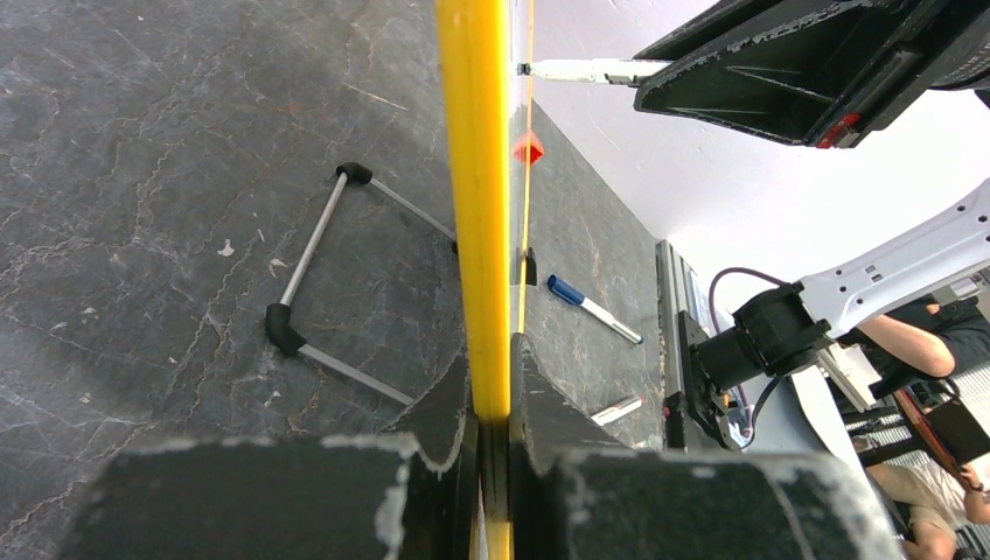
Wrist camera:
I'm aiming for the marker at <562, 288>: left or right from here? Right
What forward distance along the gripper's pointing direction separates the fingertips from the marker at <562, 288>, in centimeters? 21.0 cm
